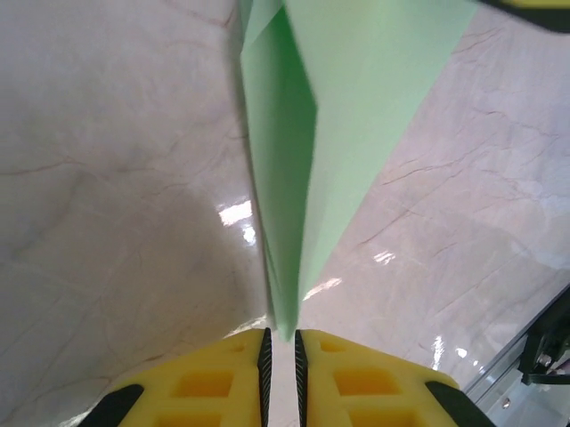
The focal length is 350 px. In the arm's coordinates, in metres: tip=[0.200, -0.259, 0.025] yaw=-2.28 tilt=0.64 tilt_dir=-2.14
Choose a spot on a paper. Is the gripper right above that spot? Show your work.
Paper: at (339, 107)
Where the gripper would land: (259, 324)
Offset right in the picture ≈ 0.028 m
Offset up in the picture ≈ 0.060 m
Picture right, in the arm's axes = (cos(yaw), sin(yaw)) = (cos(-2.28), sin(-2.28)) = (-0.651, -0.759)
Picture up, in the arm's axes = (-sin(yaw), cos(yaw)) = (0.759, -0.651)
Move = offset right × picture right + offset up × picture up = 0.028 × (-0.651, -0.759) + 0.060 × (0.759, -0.651) = (0.027, -0.060) m
Goal = tip + move = (0.200, -0.259) + (0.027, -0.060) = (0.227, -0.319) m
Length of the move = √(0.027² + (-0.060)²) = 0.066 m
Lined up (within 0.02 m)? 0.066 ≥ 0.02, so no
